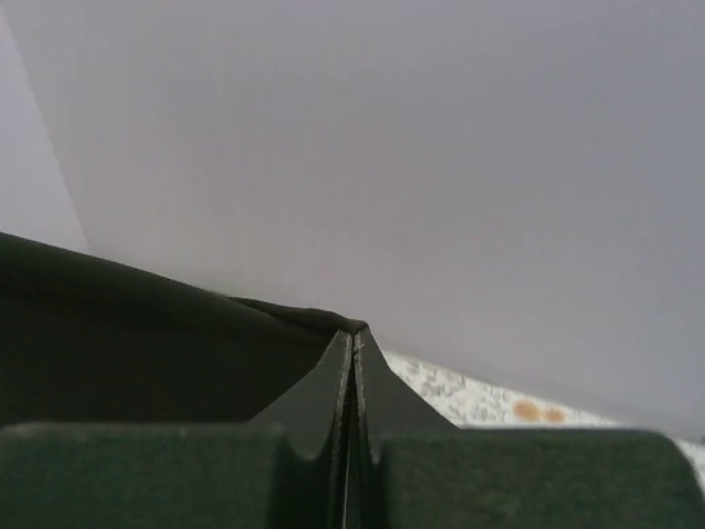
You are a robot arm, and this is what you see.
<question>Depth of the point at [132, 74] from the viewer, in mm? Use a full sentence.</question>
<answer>Measured from the camera, the point at [132, 74] is 804 mm away.</answer>
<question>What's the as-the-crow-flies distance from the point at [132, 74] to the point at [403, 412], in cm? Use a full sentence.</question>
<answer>A straight line from the point at [132, 74] to the point at [403, 412] would be 86.4 cm long.</answer>
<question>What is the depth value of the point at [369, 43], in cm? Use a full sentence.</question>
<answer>The point at [369, 43] appears at a camera distance of 62.9 cm.</answer>
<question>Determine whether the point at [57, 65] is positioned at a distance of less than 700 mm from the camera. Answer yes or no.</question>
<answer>No.</answer>
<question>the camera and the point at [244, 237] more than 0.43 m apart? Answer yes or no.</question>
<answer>Yes.</answer>
